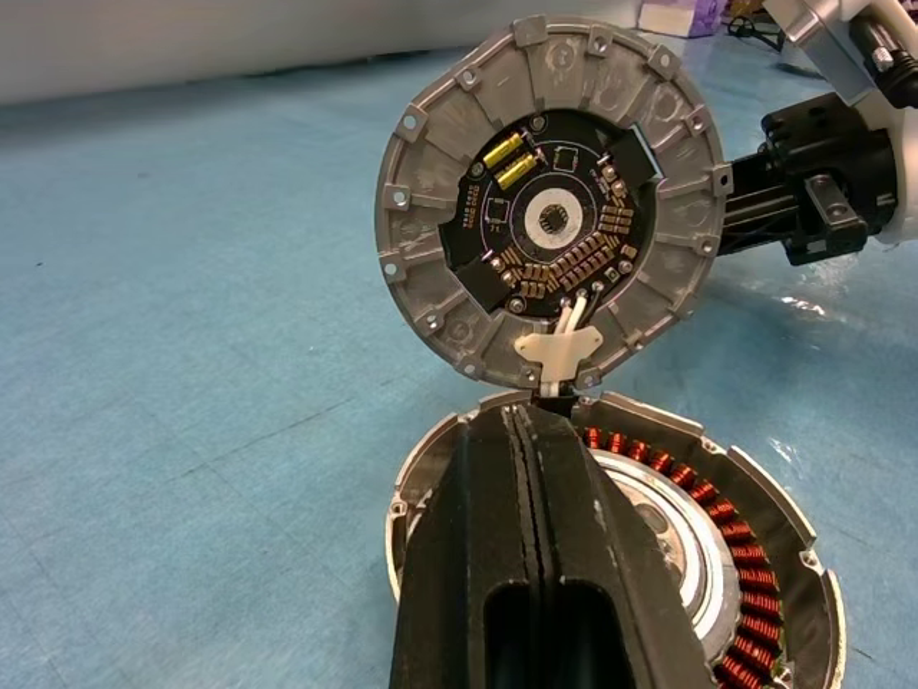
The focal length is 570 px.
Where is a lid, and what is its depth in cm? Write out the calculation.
Location: (552, 194)
Edges: (404, 315), (698, 95)
Size in the image = √((698 − 404)² + (315 − 95)²) = 367 px
True size ≈ 8.9 cm
Distance from the camera = focal length × true size / size in the image = 570 × 8.9 / 367 = 13.8 cm
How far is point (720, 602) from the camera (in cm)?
11.8
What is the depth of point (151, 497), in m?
0.158
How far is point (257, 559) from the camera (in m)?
0.145
